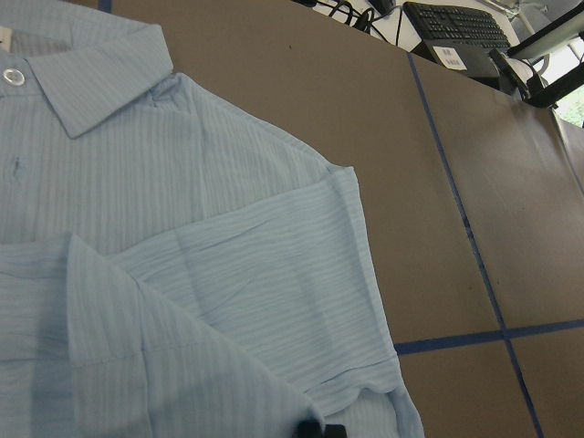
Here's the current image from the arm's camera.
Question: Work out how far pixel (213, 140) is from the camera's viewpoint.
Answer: Approx. 345 mm

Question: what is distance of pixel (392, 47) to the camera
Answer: Approx. 582 mm

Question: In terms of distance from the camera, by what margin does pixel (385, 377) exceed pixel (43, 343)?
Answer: Approx. 97 mm

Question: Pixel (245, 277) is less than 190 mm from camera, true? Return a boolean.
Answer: False

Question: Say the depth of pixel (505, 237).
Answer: Approx. 536 mm

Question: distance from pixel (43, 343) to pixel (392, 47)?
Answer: Approx. 541 mm

